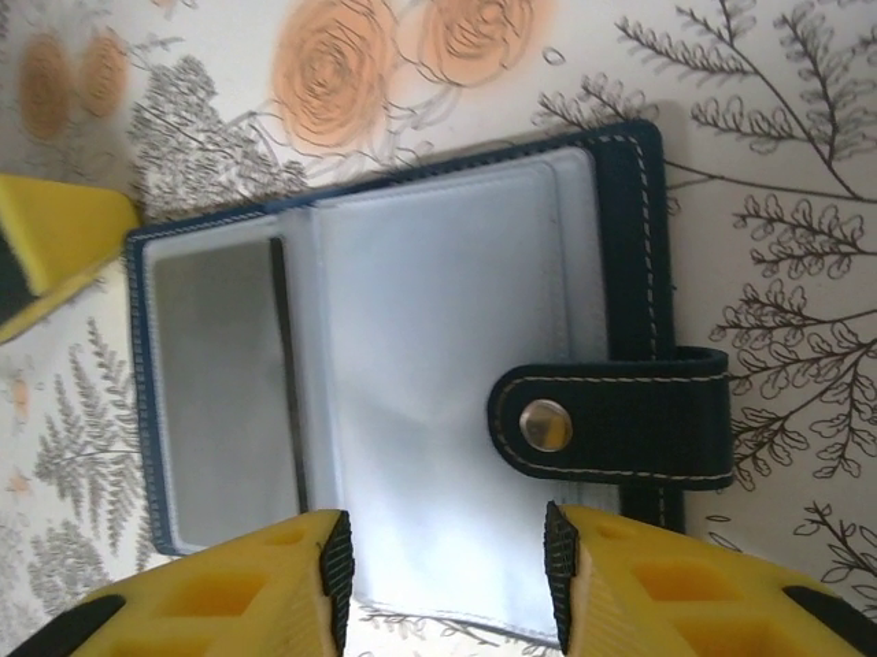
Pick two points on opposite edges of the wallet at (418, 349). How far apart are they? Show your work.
True size ≈ 10.4 cm
Edge pixels: (382, 177), (477, 623)
Size in the image = √((477 − 382)² + (623 − 177)²) = 456 px
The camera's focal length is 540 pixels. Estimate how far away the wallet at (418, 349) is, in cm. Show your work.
Depth = focal length × true size ÷ size in the image = 540 × 10.4 ÷ 456 = 12.3 cm
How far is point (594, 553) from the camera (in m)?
0.07
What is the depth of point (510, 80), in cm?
11.2
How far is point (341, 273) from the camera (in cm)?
13.1
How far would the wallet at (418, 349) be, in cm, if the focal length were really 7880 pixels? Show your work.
Depth = focal length × true size ÷ size in the image = 7880 × 10.4 ÷ 456 = 179.7 cm
